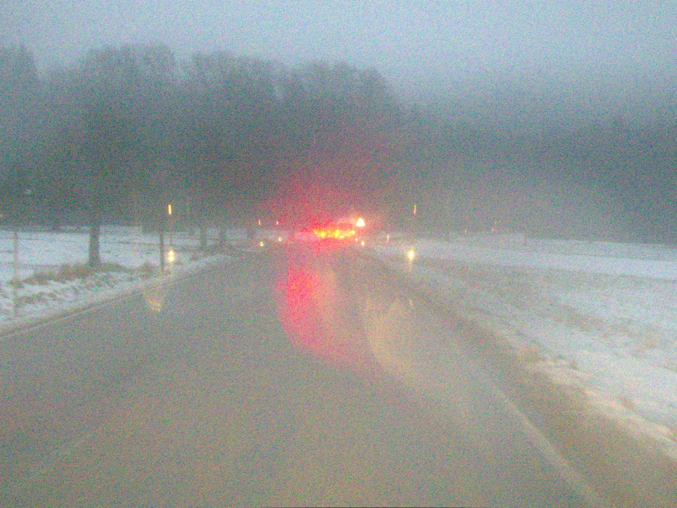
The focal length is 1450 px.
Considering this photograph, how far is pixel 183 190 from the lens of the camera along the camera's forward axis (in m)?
48.3

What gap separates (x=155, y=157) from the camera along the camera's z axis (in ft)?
177

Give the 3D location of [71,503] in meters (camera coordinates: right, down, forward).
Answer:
(-1.50, 1.39, 8.19)

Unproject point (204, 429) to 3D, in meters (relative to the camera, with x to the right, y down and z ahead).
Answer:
(-1.03, 1.33, 11.10)

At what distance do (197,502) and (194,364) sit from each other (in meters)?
7.88

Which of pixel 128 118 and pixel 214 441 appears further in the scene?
pixel 128 118

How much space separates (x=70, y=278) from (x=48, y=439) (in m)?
31.0

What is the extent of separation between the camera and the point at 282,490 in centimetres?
859

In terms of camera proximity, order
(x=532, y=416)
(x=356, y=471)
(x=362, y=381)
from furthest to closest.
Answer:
1. (x=362, y=381)
2. (x=532, y=416)
3. (x=356, y=471)

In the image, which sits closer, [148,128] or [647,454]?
[647,454]

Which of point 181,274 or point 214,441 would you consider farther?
point 181,274

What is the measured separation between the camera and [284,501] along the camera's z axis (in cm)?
825

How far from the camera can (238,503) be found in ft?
26.0

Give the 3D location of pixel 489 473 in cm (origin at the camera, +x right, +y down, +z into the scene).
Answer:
(96, 139, 920)

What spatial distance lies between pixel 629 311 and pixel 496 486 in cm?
3187

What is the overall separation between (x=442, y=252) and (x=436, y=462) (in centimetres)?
3904

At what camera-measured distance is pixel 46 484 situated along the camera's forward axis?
8.71 metres

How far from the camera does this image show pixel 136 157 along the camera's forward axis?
53914 millimetres

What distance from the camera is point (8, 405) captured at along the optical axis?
41.3ft

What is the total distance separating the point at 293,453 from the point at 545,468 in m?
1.72

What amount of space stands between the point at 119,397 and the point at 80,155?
41049 millimetres

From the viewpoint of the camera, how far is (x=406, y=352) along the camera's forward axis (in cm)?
1728

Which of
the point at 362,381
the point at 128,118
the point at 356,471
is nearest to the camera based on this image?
the point at 356,471
